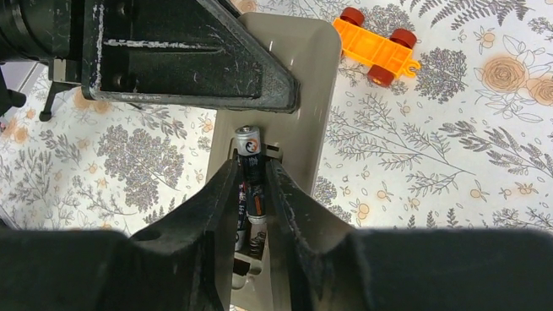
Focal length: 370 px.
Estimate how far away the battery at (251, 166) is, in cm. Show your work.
Real size ≈ 4.0 cm
Endpoints: (246, 125), (260, 223)
Apparent size = √((260 - 246)² + (223 - 125)²) = 99 px
Depth = focal length · real size / apparent size = 370 · 4.0 / 99 = 14.9 cm
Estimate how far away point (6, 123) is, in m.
0.638
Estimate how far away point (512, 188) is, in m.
0.349
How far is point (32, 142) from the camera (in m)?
0.594
